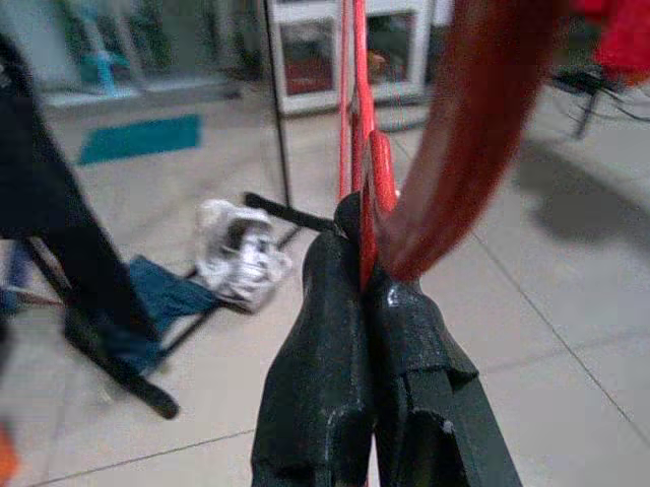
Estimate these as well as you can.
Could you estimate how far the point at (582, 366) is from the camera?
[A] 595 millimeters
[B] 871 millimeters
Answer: B
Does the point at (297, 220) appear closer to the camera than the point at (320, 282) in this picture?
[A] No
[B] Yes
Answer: A
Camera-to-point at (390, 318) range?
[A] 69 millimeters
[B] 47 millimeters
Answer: A
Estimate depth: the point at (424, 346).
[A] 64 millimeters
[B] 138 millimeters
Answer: A
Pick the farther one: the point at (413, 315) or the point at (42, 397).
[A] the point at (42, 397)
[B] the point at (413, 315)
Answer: A
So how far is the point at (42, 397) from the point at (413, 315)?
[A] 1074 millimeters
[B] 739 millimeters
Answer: A
